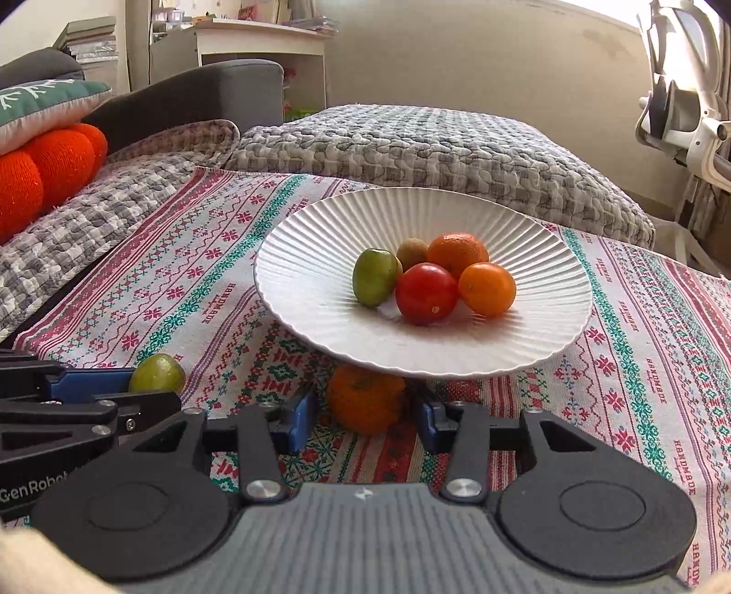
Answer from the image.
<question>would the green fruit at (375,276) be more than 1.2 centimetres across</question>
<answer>yep</answer>
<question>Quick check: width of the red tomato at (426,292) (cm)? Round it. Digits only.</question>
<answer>4</answer>
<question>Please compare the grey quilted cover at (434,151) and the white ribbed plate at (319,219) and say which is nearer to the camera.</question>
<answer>white ribbed plate</answer>
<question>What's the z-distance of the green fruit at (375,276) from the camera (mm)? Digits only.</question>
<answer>197</answer>
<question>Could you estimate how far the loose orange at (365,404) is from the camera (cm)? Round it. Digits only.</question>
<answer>14</answer>
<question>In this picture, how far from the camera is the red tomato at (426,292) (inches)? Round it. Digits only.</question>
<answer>7</answer>
